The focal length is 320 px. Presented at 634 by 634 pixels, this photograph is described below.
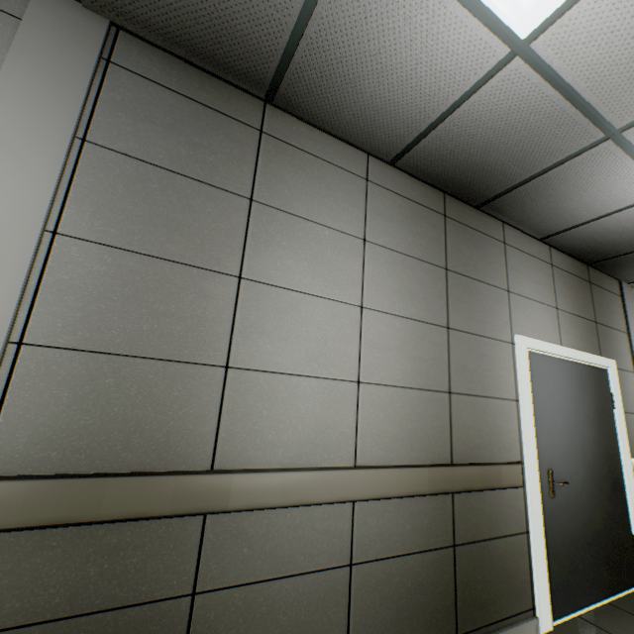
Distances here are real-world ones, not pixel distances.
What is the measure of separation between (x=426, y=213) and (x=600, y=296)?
2.89 metres

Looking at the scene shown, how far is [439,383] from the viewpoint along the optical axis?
2293 mm

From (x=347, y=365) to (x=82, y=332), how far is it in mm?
1351

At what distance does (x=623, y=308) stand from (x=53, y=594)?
5.79m

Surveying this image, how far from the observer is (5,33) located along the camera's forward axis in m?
1.43

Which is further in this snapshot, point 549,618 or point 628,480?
point 628,480

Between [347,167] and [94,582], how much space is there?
2.57 meters

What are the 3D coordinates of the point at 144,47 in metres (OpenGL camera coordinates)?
(-0.94, 1.47, -1.72)

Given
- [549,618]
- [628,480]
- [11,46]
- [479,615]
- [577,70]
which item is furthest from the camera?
[628,480]

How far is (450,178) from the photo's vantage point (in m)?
2.55

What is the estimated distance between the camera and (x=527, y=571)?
2359 mm

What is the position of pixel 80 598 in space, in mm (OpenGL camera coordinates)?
(-895, -1068, -1201)

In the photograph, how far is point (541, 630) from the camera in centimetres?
228

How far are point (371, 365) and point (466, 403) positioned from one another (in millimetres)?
908

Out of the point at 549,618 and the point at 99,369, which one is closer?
the point at 99,369

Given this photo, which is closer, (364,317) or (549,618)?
(364,317)

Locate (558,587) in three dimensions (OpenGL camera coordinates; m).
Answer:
(1.87, -2.11, -2.46)

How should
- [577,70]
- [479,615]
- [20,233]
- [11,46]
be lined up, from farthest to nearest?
[479,615], [577,70], [11,46], [20,233]

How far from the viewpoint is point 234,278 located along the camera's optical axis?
172 centimetres

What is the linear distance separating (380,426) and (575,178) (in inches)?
94.7

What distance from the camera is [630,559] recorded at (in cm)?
303

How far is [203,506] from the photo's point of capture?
1402mm

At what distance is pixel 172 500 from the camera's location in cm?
135
